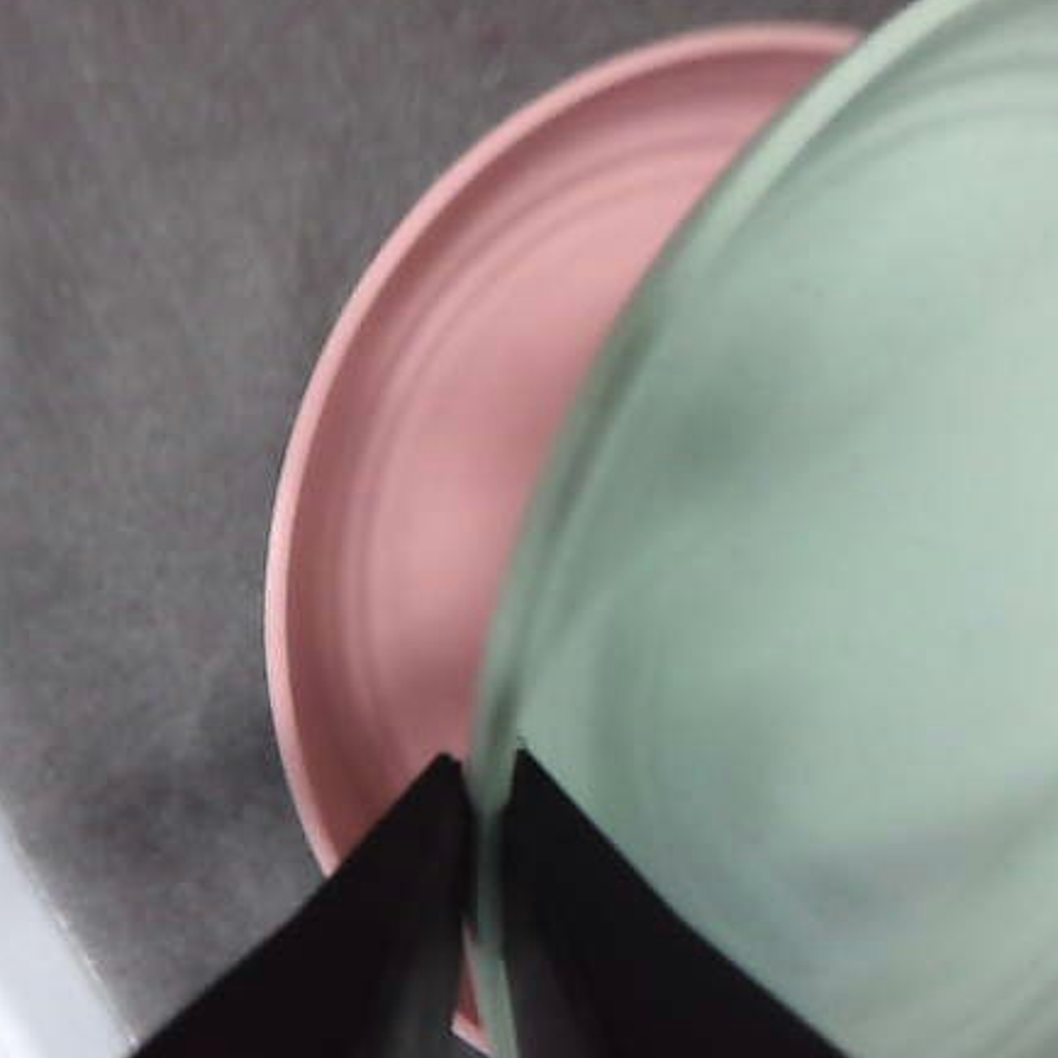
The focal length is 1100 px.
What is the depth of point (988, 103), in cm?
12.6
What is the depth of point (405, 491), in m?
0.21
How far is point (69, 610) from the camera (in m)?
0.20
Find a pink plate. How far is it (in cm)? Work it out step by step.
Position in the image: (398, 483)
Edges: (281, 754), (672, 39)
Apparent size = √((672 − 281)² + (754 − 39)²) = 815 px
Real size ≈ 15.5 cm
Distance = focal length × real size ÷ apparent size = 1100 × 15.5 ÷ 815 = 20.9 cm
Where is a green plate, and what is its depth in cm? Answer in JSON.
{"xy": [895, 559], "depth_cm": 15.2}
